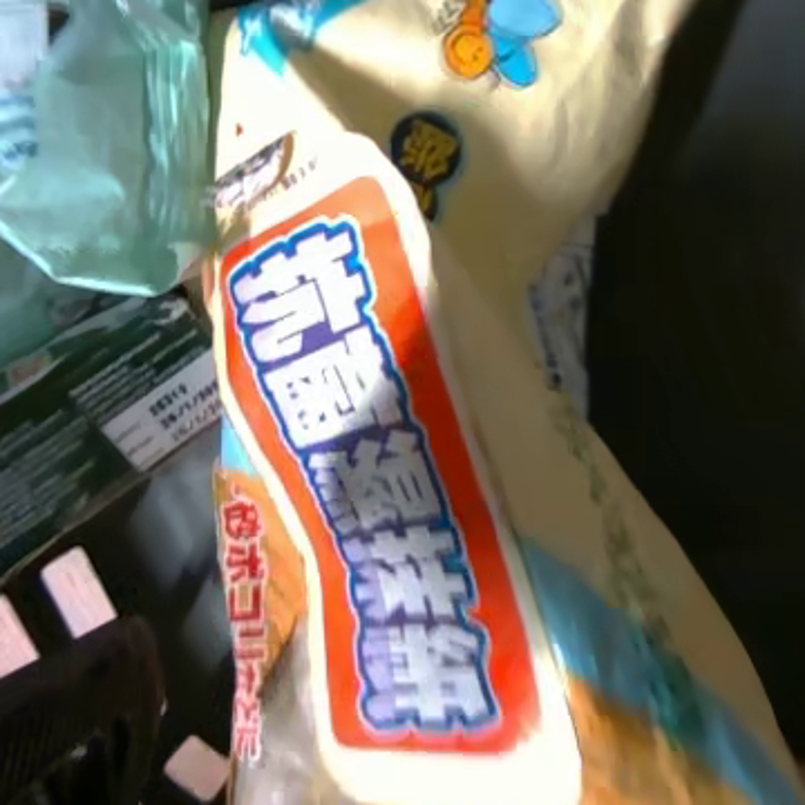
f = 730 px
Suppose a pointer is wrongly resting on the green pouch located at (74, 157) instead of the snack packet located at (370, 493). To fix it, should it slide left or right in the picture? right
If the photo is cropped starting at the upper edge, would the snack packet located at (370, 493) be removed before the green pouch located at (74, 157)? no
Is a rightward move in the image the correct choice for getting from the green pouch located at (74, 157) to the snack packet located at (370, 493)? yes
